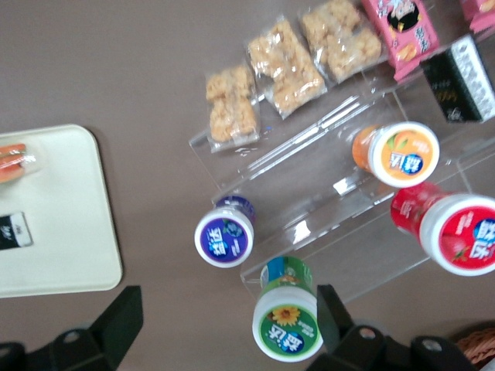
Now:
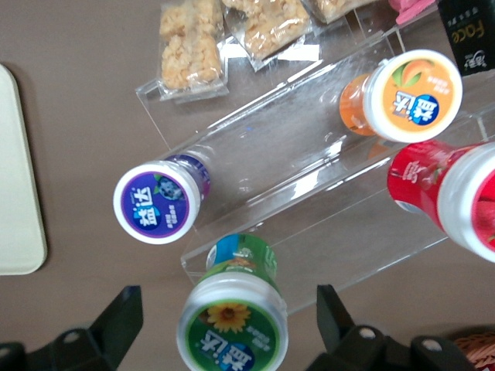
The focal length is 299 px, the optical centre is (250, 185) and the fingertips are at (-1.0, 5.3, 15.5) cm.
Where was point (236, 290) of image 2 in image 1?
[288, 298]
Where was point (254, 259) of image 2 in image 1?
[297, 275]
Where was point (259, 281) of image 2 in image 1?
[302, 291]
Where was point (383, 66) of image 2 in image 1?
[380, 134]
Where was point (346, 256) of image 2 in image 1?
[364, 268]
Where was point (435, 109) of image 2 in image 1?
[419, 163]
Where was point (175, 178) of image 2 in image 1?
[237, 221]
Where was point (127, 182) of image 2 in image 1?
[204, 226]
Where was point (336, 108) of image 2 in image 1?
[349, 153]
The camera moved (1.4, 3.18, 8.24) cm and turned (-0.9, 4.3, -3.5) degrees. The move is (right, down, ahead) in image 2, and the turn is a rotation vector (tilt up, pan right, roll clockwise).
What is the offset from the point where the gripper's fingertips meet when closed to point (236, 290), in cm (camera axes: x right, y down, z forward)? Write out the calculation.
Same point in image 1: (288, 298)
Lens distortion: small
Corrected for the turn = (288, 298) rotated by (0.9, -4.3, 3.5) degrees = (259, 293)
Shift in x = 259 - 236 = 23 px
Pixels from centre = 259 - 250 = 9 px
Depth = (focal length · move right - pixels from centre · move ahead) / shift = (299 · 1.4 - 9 · 8.24) / 23 = (418.6 - 74.16) / 23 = 344.44 / 23 = 15.0 cm
Right of the camera = (x - centre x) · depth / focal length = (236 - 250) · 15.0 / 299 = -0.7 cm
Down from the camera = (y - centre y) · depth / focal length = (290 - 185) · 15.0 / 299 = 5.3 cm
Offset = (right, down, depth) - fingertips = (-0.7, 5.3, 15.0) - (-1.0, 5.3, 15.5) = (0.3, 0.0, -0.5) cm
Is that point where the fingertips would close? yes
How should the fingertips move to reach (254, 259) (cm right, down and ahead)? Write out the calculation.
Same point in image 1: (297, 275)
Lens distortion: small
Corrected for the turn = (297, 275) rotated by (0.9, -4.3, 3.5) degrees = (269, 271)
Shift in x = 269 - 254 = 15 px
Pixels from centre = 269 - 250 = 19 px
Depth = (focal length · move right - pixels from centre · move ahead) / shift = (299 · 1.4 - 19 · 8.24) / 15 = (418.6 - 156.56) / 15 = 262.04 / 15 = 17.5 cm
Right of the camera = (x - centre x) · depth / focal length = (254 - 250) · 17.5 / 299 = 0.2 cm
Down from the camera = (y - centre y) · depth / focal length = (259 - 185) · 17.5 / 299 = 4.3 cm
Offset = (right, down, depth) - fingertips = (0.2, 4.3, 17.5) - (-1.0, 5.3, 15.5) = (1.2, -1.0, 2.0) cm
Is that point where the fingertips would close? no
